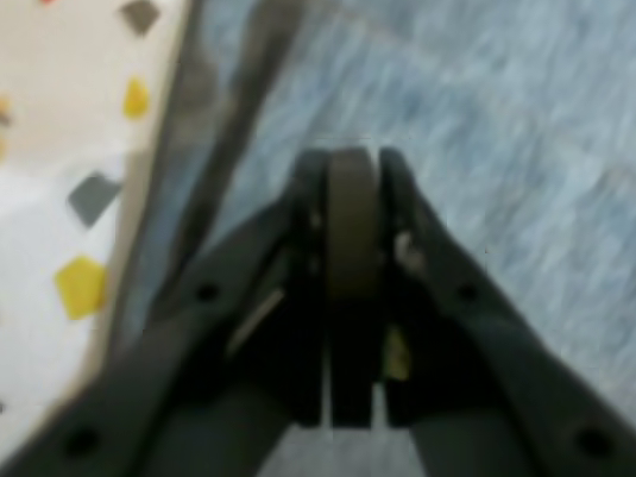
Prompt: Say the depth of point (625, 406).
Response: 8.3 inches

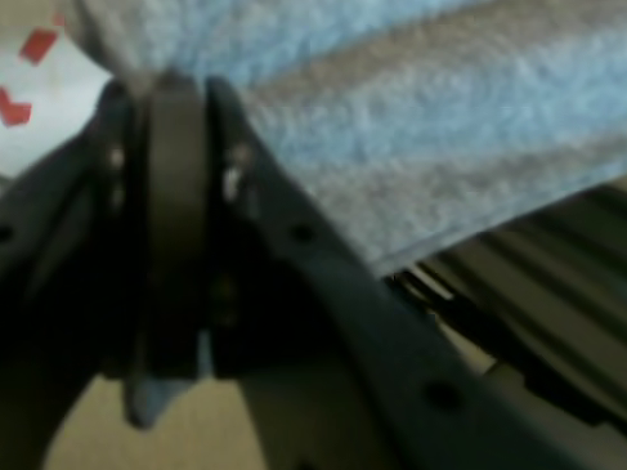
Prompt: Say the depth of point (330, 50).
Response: 6.9 inches

